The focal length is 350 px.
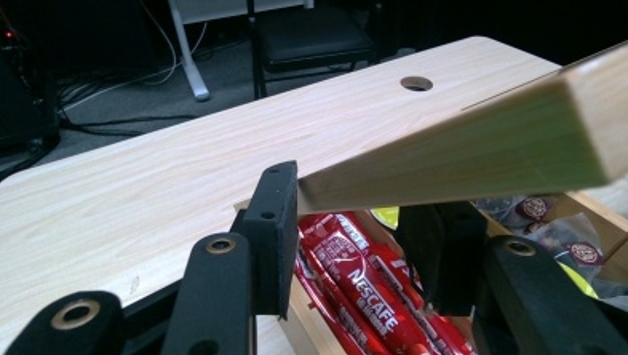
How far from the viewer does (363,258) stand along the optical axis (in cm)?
21.1

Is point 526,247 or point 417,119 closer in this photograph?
point 526,247

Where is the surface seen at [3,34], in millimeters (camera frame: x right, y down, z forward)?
(-1350, -624, 1530)

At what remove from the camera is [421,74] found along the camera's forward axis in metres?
0.56

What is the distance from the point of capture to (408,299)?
0.644 feet

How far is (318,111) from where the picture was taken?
0.48m

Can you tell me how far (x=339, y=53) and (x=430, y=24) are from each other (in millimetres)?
685

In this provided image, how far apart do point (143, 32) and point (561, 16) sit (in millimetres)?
1637

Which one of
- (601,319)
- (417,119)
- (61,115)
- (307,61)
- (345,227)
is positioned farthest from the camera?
(61,115)

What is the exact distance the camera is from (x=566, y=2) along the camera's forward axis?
1.04 metres

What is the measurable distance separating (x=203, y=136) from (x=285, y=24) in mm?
1020

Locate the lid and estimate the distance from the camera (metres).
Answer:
[470,146], 0.051 metres

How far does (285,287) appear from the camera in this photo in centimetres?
8.1

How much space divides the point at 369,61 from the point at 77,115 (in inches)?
55.29

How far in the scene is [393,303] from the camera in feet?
0.62

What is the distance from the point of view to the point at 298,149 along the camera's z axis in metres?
0.42

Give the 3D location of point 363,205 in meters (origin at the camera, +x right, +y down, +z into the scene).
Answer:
(0.012, 0.007, 0.087)

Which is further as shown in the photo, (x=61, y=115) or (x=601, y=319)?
(x=61, y=115)
